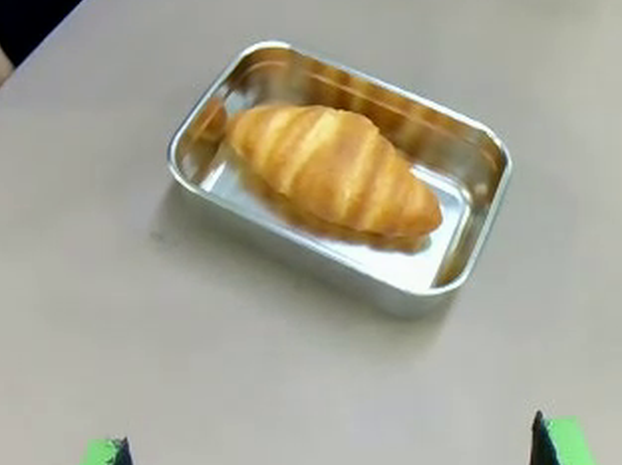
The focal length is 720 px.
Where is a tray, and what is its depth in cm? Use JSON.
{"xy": [458, 155], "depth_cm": 45.2}
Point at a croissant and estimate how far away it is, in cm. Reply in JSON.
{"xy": [324, 155], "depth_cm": 42.8}
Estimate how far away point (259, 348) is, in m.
0.407
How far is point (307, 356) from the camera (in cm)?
40.8
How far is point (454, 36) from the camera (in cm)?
54.9
